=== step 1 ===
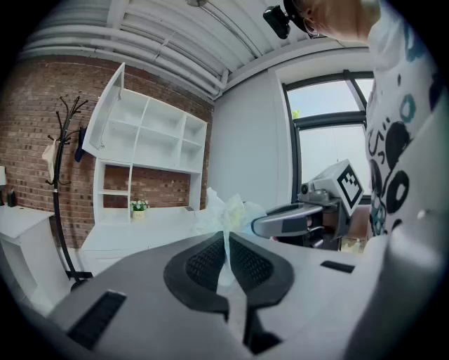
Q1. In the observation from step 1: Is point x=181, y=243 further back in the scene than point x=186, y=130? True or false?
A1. false

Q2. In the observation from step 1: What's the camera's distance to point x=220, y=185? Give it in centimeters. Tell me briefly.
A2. It's 143.7 cm away.

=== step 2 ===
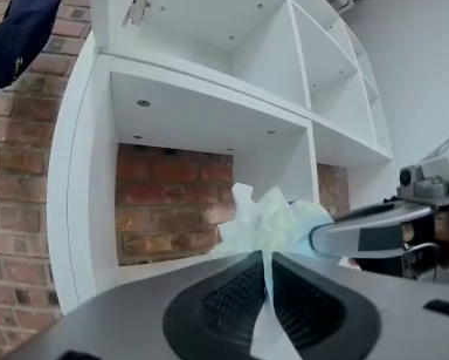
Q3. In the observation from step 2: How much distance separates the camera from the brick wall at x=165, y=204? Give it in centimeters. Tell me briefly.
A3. Somewhere near 43.6 cm.

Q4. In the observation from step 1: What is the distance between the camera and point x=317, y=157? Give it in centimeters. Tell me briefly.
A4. Depth: 93.2 cm.

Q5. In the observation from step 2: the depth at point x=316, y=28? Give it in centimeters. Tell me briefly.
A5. About 33.9 cm from the camera.

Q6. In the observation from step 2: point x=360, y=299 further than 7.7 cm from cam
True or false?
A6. false

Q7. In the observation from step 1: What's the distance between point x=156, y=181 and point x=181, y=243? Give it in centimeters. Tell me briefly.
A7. Approximately 128.2 cm.

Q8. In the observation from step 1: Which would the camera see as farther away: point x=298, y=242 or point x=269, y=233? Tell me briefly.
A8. The more distant is point x=298, y=242.

